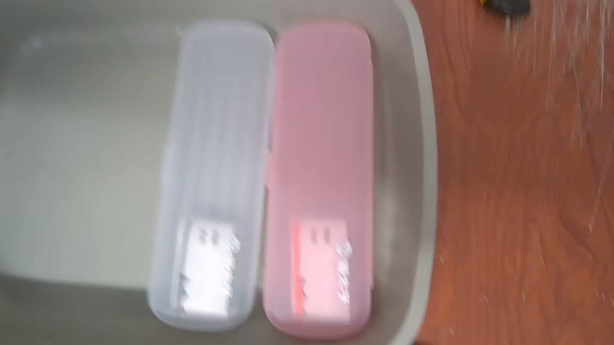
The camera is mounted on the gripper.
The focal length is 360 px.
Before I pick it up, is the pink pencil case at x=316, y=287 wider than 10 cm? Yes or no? No.
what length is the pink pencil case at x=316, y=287 Around 20.5 cm.
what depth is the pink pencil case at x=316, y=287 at Around 23.1 cm.
